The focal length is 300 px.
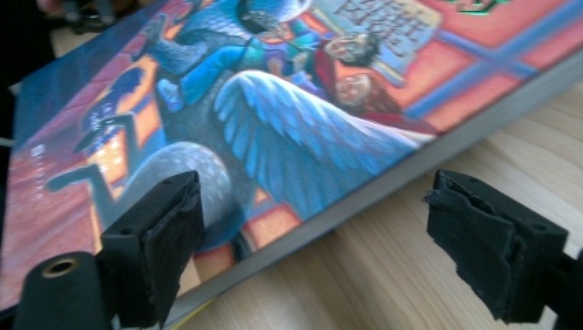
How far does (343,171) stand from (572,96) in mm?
151

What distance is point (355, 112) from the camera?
11.8 cm

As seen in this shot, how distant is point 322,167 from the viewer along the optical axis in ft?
0.366

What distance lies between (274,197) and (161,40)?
0.124m

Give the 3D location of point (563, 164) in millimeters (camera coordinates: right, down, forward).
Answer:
(136, 0, 149)

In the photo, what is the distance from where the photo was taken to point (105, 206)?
0.403 ft

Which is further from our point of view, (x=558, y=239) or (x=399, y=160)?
(x=399, y=160)

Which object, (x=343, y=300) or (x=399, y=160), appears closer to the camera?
(x=399, y=160)

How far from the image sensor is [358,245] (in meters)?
0.155

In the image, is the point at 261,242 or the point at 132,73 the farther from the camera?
the point at 132,73

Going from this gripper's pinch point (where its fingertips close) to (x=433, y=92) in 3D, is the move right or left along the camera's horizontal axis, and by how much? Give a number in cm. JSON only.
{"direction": "right", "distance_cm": 4.5}

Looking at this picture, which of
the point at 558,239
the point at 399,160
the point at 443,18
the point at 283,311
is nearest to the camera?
the point at 558,239

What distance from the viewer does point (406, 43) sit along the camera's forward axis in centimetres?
12.6

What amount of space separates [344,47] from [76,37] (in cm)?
32.1

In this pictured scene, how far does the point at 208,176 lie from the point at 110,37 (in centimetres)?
13.4

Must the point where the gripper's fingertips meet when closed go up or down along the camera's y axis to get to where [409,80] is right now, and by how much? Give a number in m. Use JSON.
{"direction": "up", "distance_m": 0.040}

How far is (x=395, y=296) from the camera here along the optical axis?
141mm

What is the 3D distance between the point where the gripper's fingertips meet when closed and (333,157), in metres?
0.012

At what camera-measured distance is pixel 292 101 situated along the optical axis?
0.129 metres

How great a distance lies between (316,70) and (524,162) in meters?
0.118

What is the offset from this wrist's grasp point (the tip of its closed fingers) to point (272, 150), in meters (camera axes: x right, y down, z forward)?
(-0.016, -0.012, 0.008)

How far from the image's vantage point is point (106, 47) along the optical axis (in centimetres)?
18.4

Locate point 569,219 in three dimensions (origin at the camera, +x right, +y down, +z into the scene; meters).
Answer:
(0.129, 0.025, 0.138)

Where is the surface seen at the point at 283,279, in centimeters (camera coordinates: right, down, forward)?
(-0.4, 6.0, 15.6)

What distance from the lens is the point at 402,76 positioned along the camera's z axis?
0.119 metres

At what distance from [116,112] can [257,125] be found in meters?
0.082

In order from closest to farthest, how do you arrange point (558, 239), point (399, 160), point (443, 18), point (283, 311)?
1. point (558, 239)
2. point (399, 160)
3. point (443, 18)
4. point (283, 311)
